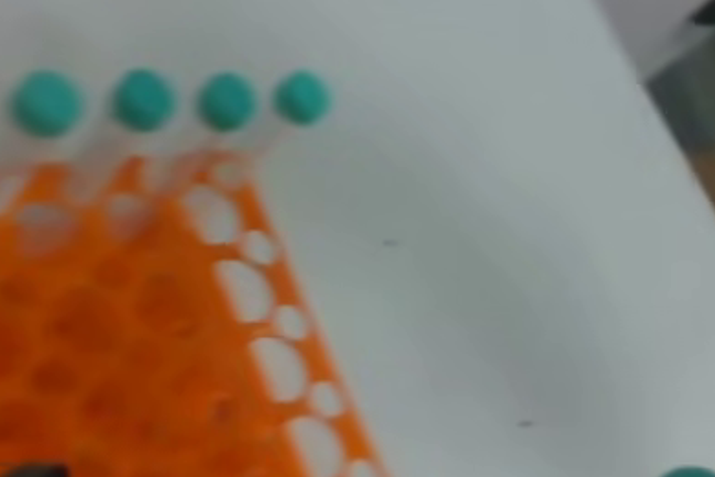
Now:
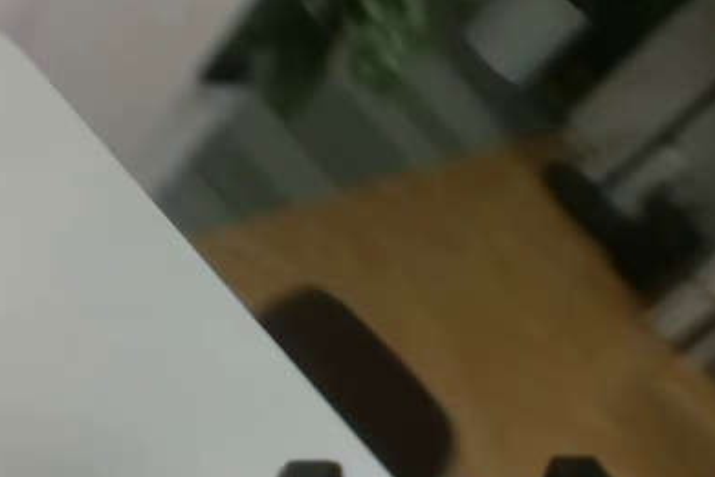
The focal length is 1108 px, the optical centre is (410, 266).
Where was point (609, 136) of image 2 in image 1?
out of view
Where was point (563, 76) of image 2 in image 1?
out of view
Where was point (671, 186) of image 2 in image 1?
out of view
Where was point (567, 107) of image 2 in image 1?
out of view
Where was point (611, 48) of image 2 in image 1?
out of view
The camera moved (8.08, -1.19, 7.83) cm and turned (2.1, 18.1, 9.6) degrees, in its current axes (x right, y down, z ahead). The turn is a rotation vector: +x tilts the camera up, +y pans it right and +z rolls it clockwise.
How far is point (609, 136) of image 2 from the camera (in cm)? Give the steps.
In image 1: out of view, so can't triangulate
Depth ≈ 366.2 cm
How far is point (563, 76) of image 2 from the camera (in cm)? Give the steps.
In image 1: out of view, so can't triangulate
Depth ≈ 367.3 cm
